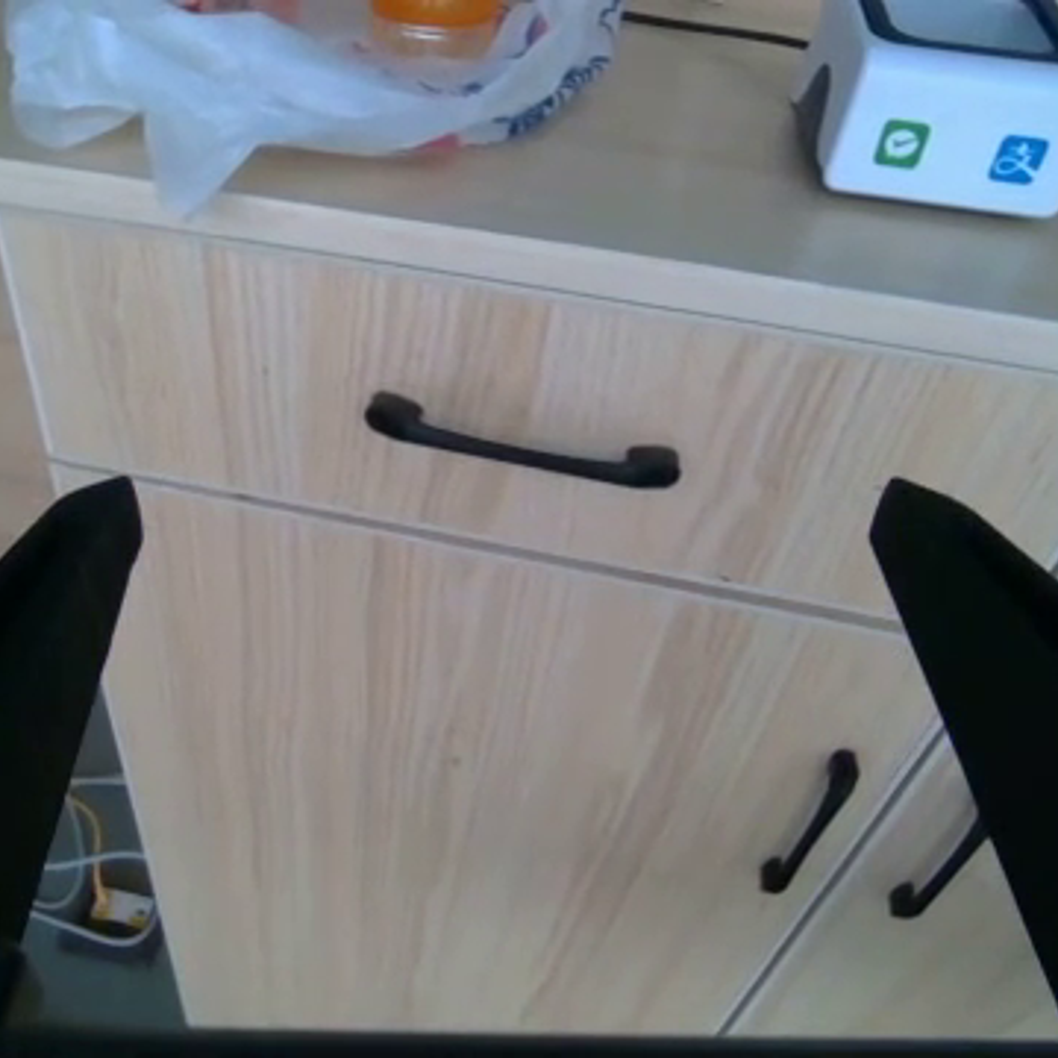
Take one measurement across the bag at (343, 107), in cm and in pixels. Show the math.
Physical size ≈ 22.7 cm
Edge pixels: (16, 107), (559, 107)
Apparent size = 559 - 16 = 543 px
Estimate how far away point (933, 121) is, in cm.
38.6
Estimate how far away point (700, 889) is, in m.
0.622
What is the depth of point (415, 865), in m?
0.675
